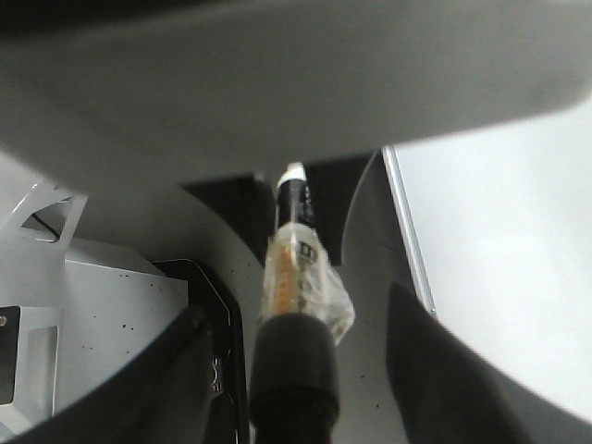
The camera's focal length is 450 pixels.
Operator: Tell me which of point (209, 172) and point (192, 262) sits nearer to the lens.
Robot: Point (209, 172)
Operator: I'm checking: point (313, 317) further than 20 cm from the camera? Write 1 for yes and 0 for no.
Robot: 0
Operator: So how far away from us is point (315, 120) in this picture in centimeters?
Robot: 6.4 cm
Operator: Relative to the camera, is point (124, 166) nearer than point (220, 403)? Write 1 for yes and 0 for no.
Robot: 1
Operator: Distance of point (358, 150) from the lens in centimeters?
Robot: 6.7 cm
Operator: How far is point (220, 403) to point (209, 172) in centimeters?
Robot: 96.0 cm
